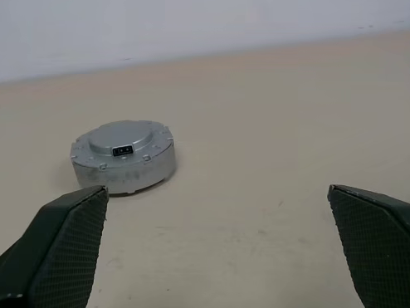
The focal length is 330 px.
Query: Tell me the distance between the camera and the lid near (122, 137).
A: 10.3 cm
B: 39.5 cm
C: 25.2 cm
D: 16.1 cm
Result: C
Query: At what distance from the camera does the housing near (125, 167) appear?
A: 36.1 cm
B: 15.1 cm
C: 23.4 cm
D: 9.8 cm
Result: C
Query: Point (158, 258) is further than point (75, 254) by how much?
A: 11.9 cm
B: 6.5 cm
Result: A
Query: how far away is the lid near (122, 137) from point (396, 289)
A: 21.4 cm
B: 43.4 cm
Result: A
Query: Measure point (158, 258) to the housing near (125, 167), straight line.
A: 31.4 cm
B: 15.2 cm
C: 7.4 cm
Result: C
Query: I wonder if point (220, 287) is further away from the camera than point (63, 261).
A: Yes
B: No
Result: A
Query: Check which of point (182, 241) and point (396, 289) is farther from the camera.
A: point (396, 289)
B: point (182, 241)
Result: B
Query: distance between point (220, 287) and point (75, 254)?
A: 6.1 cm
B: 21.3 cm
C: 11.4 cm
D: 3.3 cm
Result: C
